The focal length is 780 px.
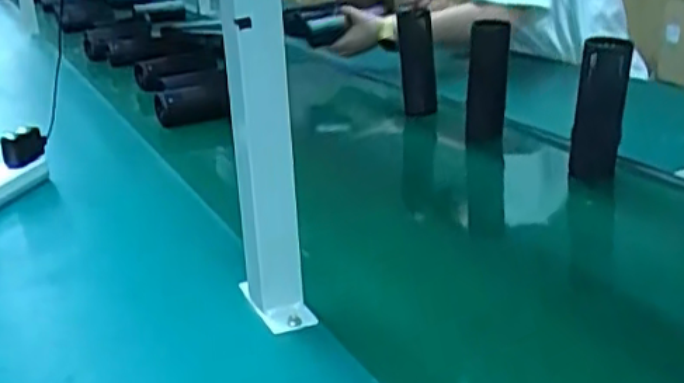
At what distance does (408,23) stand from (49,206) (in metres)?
0.713

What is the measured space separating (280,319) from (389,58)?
962 millimetres

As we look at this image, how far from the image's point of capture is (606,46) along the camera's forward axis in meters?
0.924

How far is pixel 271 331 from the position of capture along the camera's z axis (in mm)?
644

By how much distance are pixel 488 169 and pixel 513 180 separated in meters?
0.363

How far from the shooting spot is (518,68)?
159.1cm

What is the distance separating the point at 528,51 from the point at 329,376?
3.669ft

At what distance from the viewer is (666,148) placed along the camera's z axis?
1036mm

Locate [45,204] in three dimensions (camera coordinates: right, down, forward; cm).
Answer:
(-35.3, 1.5, 92.2)

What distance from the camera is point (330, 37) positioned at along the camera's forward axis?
1.561 meters

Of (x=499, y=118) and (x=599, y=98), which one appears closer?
(x=599, y=98)

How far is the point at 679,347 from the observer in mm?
950

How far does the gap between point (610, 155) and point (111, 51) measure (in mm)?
1188

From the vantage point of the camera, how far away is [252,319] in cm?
66.3

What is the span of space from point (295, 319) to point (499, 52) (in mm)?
587

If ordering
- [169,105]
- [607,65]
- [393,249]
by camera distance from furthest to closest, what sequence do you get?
[393,249] → [169,105] → [607,65]

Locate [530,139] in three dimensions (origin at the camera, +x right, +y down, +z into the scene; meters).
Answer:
(0.359, -0.099, 1.508)

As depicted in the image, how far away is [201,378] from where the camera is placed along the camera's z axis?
58.3 centimetres

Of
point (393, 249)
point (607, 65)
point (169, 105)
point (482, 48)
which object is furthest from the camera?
point (393, 249)

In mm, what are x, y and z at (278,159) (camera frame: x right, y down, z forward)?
(-54, -27, 665)

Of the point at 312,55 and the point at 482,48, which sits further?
the point at 312,55

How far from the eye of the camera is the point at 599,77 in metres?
0.932

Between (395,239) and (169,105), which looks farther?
(395,239)
